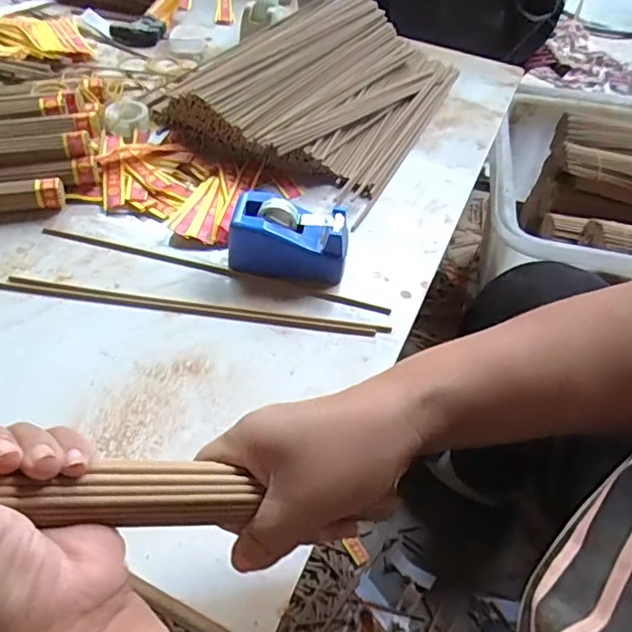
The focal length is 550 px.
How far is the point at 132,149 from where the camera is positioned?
55.6 centimetres

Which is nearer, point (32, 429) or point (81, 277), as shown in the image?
point (32, 429)

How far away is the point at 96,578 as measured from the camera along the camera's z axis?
0.210m

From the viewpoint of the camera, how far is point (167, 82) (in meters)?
0.666

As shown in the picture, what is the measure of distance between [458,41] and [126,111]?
0.704 meters

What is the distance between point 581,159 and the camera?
2.906 feet

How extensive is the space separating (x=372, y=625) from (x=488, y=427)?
0.533 m

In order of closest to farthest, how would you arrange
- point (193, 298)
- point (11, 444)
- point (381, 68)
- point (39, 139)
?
1. point (11, 444)
2. point (193, 298)
3. point (39, 139)
4. point (381, 68)

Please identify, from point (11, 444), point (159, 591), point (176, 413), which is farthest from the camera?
point (176, 413)

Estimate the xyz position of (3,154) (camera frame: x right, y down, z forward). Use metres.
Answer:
(-0.293, -0.152, 0.499)

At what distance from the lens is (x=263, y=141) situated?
20.87 inches

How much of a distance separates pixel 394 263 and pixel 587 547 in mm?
303

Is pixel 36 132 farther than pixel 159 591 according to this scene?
Yes

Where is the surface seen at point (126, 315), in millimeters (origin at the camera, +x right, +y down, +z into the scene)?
(-152, 0, 437)

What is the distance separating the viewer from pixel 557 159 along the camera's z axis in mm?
917

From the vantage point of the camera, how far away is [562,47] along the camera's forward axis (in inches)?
67.93

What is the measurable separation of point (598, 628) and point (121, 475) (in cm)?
19.0

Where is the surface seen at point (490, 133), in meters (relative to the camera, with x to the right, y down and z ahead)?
(0.206, -0.216, 0.658)

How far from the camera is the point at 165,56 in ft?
2.362

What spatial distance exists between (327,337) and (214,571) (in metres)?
0.190

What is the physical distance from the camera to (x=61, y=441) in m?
0.225

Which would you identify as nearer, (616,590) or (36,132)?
(616,590)

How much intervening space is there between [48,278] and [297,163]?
26.6cm
